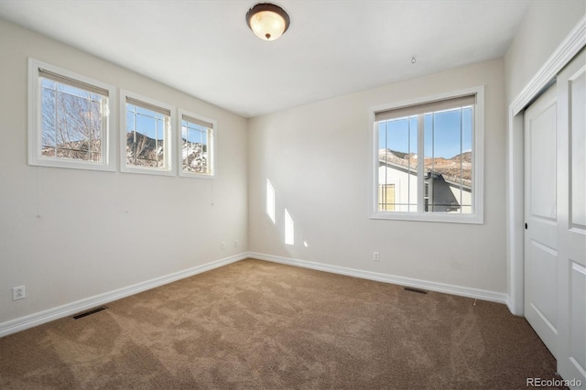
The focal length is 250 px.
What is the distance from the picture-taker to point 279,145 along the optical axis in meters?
4.72

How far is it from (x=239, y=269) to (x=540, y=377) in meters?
3.63

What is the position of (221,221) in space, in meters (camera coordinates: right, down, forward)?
(-1.29, 0.47, 4.53)

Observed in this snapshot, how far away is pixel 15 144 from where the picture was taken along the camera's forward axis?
7.77 ft

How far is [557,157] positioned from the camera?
1.75 meters

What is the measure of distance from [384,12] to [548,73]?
52.4 inches

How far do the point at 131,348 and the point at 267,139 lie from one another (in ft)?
12.3

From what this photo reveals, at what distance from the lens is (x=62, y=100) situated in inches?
107

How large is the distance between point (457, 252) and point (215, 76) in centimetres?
386

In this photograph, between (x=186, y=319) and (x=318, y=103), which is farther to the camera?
(x=318, y=103)

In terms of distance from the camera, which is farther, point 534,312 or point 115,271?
point 115,271

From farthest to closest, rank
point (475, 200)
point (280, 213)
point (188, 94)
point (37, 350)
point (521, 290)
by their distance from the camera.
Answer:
1. point (280, 213)
2. point (188, 94)
3. point (475, 200)
4. point (521, 290)
5. point (37, 350)

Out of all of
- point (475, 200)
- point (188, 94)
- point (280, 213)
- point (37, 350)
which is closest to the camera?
point (37, 350)

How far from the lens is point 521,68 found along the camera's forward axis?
2.38 m

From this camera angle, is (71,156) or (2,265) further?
(71,156)

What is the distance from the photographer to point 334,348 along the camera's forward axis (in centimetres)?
208

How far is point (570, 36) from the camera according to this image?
4.87 feet

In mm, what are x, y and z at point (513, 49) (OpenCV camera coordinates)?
(2269, -1495, 2602)

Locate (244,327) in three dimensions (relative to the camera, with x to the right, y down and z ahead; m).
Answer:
(-0.47, 1.26, 2.41)

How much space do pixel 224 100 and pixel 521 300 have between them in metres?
4.65

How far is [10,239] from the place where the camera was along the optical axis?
2.34 m

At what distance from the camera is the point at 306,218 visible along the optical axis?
4391mm

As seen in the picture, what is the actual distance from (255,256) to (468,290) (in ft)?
11.4
